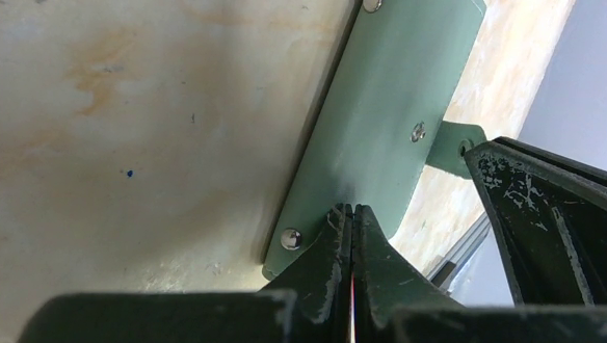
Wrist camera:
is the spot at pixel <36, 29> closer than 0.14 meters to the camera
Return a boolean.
true
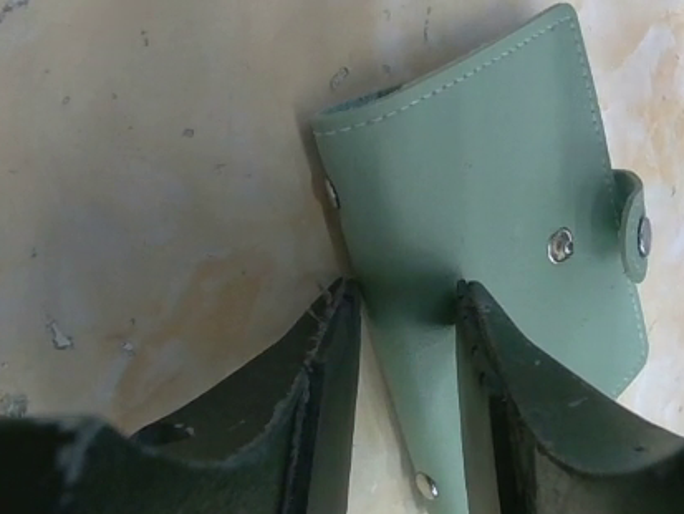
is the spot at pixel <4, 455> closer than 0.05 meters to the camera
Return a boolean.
true
